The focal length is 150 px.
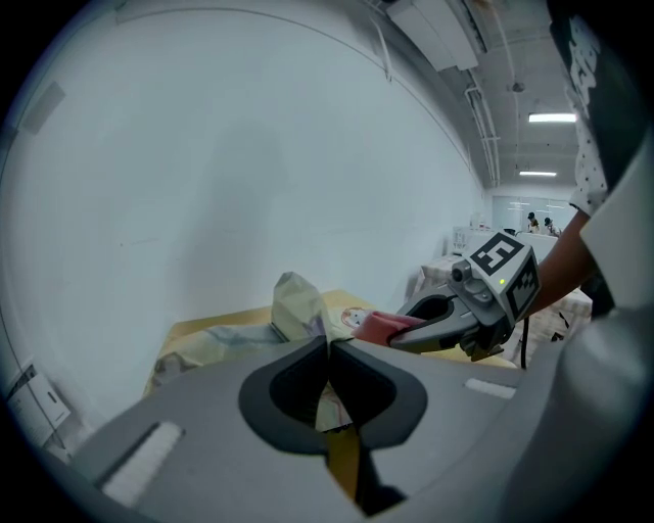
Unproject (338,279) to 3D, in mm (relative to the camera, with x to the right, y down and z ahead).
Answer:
(41, 80, 608)

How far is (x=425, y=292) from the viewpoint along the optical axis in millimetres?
196

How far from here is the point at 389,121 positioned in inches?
26.13

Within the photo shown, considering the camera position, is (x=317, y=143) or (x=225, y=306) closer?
(x=225, y=306)

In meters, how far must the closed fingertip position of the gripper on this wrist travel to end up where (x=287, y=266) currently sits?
0.409

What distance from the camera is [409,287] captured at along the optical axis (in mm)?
920

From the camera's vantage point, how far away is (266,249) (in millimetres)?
449

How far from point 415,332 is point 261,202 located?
472 mm

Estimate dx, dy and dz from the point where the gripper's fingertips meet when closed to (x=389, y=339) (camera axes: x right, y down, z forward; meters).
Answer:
(0.061, 0.037, 0.046)

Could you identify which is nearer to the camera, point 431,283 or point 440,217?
point 431,283

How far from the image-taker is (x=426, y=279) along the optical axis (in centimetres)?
87.0

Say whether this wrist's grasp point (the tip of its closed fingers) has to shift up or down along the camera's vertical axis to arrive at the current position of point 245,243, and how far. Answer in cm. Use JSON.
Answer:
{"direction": "up", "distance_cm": 9.9}

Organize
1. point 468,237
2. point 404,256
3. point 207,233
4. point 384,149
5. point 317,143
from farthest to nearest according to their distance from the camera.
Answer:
point 468,237 → point 404,256 → point 384,149 → point 317,143 → point 207,233

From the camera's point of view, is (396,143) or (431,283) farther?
(431,283)

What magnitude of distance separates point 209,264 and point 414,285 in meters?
1.100

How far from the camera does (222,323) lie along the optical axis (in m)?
0.366

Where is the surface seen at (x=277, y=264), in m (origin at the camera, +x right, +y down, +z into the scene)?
(-0.162, 0.015, 0.474)

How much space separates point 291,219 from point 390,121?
0.838m

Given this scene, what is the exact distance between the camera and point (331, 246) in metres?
0.570

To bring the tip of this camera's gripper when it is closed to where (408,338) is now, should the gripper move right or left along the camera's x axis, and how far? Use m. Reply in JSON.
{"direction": "right", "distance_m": 0.078}

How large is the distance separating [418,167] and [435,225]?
0.469 meters

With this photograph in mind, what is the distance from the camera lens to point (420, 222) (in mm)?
904

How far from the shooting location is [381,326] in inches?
6.15

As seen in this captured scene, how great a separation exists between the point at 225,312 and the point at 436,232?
4.602 ft

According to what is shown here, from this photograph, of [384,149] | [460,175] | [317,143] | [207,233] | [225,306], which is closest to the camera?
[207,233]

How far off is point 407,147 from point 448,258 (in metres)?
0.854

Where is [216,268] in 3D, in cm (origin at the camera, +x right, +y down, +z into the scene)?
(-31.7, 2.5, 37.9)
